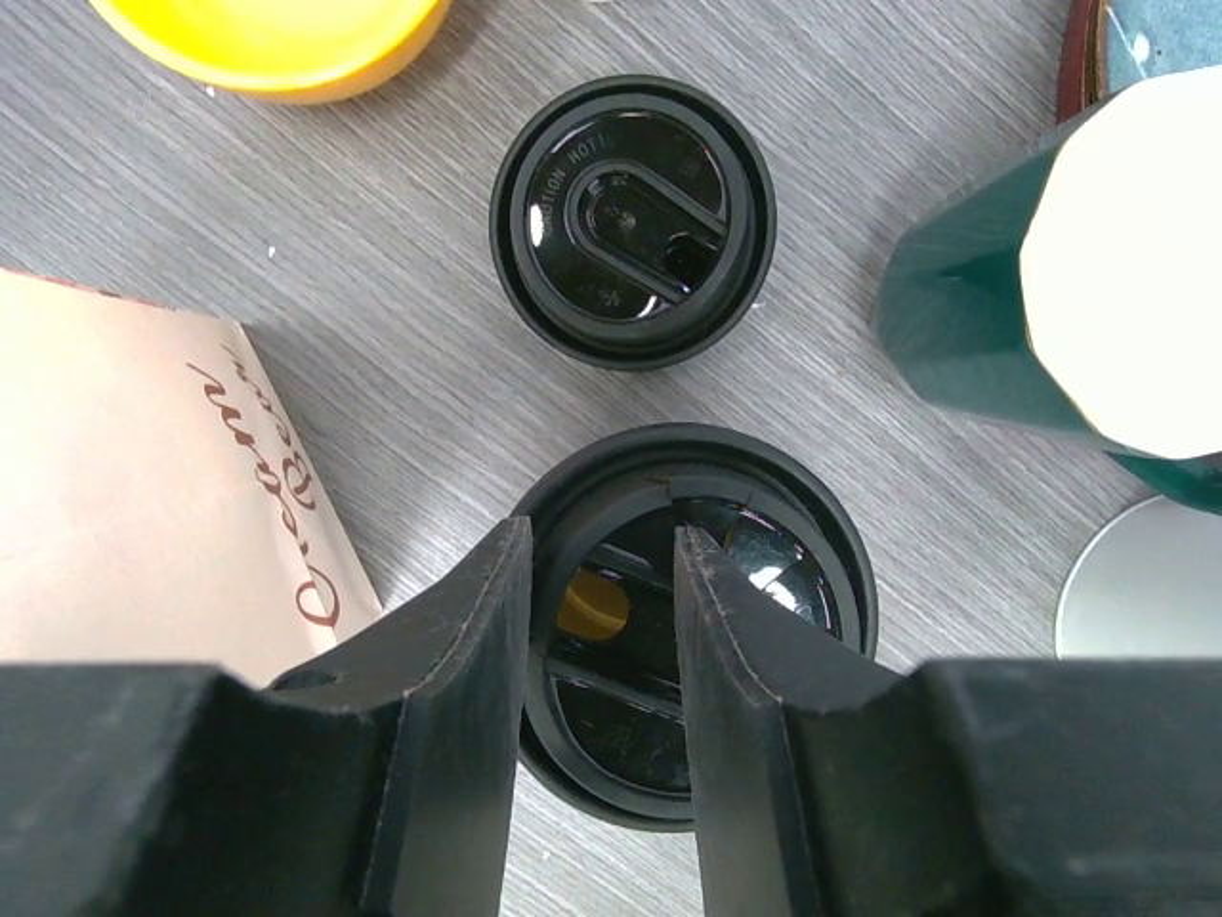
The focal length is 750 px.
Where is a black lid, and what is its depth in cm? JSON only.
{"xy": [634, 211], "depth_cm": 22.0}
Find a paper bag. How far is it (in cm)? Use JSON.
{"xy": [172, 530], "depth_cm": 15.7}
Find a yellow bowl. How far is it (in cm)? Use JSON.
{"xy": [270, 48], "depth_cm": 22.7}
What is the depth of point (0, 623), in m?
0.111
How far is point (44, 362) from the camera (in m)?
0.142
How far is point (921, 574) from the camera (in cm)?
27.9
